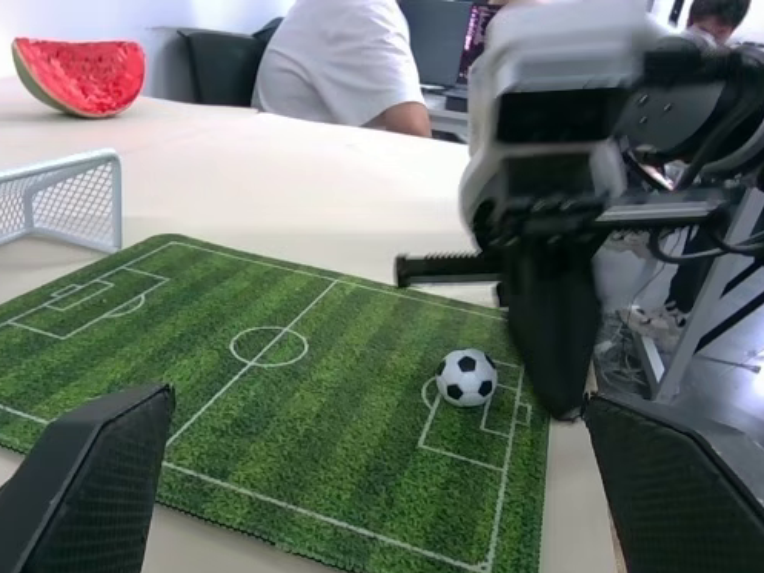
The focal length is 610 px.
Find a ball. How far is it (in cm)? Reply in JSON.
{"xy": [468, 372], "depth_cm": 23.8}
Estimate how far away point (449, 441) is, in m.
0.222
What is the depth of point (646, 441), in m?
0.083
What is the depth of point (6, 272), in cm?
30.9
